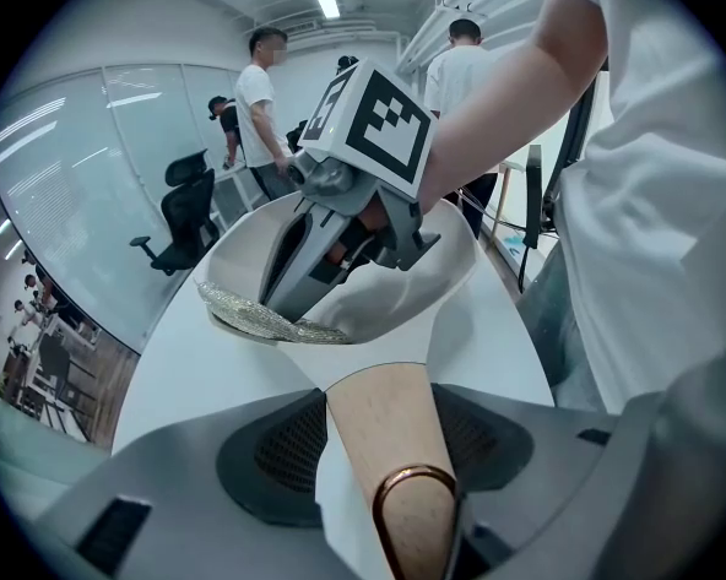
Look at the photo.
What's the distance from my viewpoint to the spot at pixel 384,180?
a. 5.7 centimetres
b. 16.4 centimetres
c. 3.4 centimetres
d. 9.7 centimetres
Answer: d
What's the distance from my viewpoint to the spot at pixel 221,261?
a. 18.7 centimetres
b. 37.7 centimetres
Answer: a
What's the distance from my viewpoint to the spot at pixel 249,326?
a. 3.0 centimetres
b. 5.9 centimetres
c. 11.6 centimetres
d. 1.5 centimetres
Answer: c
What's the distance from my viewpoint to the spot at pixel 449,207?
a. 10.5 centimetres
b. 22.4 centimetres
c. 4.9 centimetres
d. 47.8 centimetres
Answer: b
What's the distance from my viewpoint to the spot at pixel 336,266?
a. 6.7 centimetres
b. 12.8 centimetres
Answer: b
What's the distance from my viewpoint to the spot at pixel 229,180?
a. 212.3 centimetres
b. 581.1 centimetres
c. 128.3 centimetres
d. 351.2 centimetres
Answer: a
